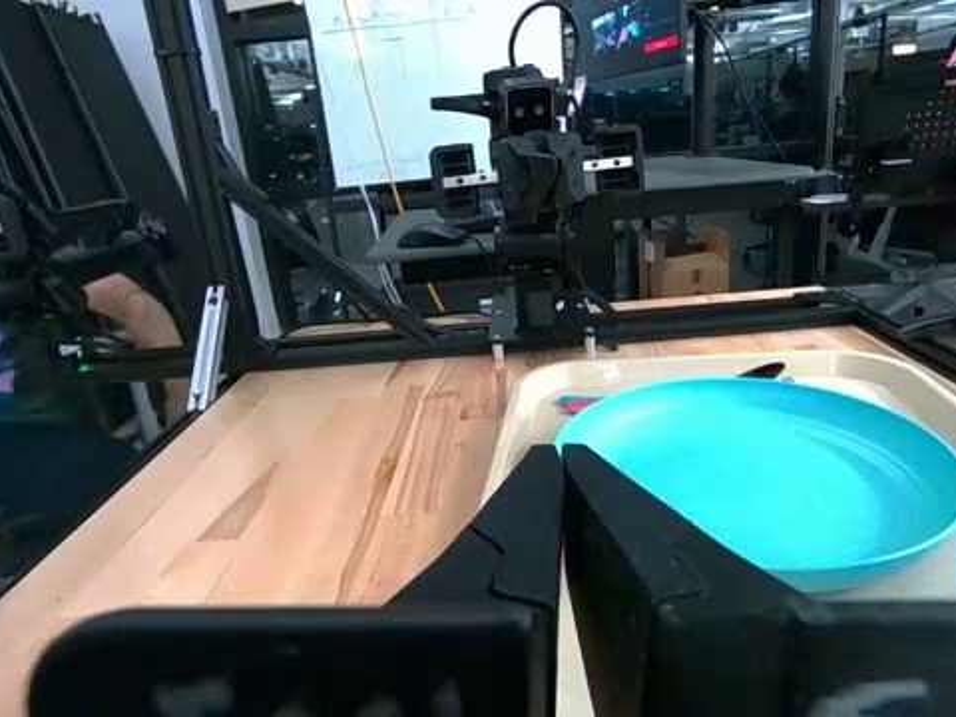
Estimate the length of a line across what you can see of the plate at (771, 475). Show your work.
Actual span ≈ 22.1 cm
Opposite edges: (641, 386), (937, 547)
Span in the image = √((937 − 641)² + (547 − 386)²) = 337 px
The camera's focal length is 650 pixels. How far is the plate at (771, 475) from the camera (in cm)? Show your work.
Depth = focal length × actual span ÷ span in the image = 650 × 22.1 ÷ 337 = 42.6 cm
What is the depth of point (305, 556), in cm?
41.4
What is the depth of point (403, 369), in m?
0.734
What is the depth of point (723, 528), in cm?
39.1
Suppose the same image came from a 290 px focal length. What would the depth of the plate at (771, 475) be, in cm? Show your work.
Depth = focal length × actual span ÷ span in the image = 290 × 22.1 ÷ 337 = 19.0 cm
